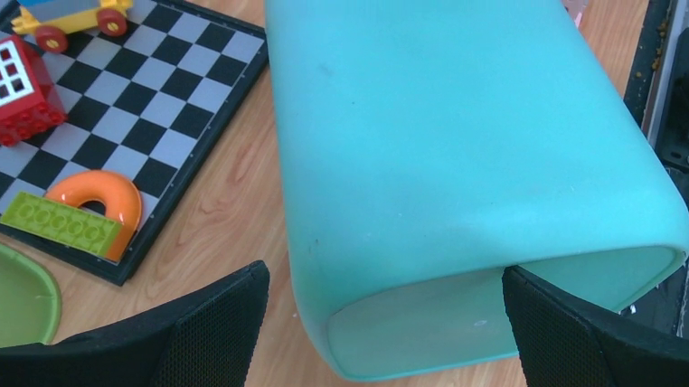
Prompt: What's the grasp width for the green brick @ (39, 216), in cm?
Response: 3.2 centimetres

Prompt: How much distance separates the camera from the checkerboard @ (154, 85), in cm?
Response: 42.1 centimetres

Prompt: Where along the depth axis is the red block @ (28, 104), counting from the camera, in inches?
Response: 14.6 inches

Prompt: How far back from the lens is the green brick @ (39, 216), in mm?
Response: 338 millimetres

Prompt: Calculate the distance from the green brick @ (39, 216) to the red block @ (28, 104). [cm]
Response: 12.1 centimetres

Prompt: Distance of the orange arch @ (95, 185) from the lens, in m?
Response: 0.364 metres

